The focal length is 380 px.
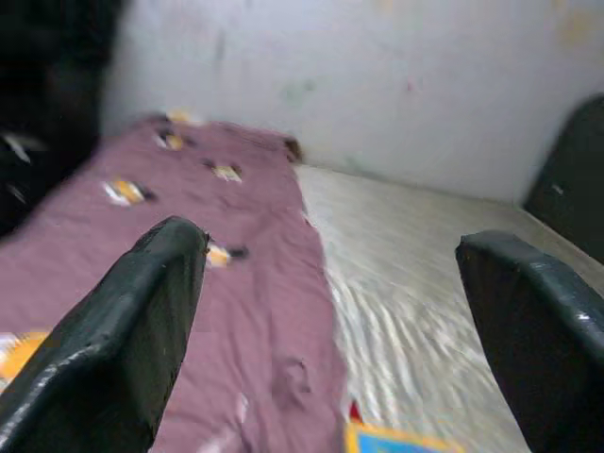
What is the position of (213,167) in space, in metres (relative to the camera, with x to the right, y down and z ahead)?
(-0.272, -0.173, 1.170)

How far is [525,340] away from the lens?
7.4 cm

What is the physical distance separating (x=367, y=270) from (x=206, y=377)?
496 millimetres

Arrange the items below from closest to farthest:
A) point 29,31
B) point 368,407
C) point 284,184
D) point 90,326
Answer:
point 90,326, point 368,407, point 29,31, point 284,184

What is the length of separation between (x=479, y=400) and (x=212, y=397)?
1.418ft

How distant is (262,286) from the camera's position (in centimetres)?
72.4

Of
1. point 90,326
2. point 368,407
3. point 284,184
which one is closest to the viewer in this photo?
point 90,326

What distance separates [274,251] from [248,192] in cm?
30.2

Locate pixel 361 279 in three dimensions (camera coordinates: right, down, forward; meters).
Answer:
(0.132, 0.125, 0.868)

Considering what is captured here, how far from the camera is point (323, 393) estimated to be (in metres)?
0.54

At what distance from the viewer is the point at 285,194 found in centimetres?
113.1

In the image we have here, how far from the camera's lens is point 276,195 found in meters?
1.11

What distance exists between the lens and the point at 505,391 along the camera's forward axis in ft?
0.27

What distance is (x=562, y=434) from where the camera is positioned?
0.07 meters

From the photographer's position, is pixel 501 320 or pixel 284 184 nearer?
pixel 501 320

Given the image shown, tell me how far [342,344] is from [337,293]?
0.479 feet

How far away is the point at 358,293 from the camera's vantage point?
816 mm

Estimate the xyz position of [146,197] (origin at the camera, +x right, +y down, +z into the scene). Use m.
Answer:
(-0.376, -0.064, 0.923)

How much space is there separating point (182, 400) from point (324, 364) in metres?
0.21

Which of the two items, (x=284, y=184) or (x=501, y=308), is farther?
(x=284, y=184)

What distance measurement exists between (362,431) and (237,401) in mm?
170

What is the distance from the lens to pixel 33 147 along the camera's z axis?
1056 millimetres

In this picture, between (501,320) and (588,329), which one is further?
(501,320)
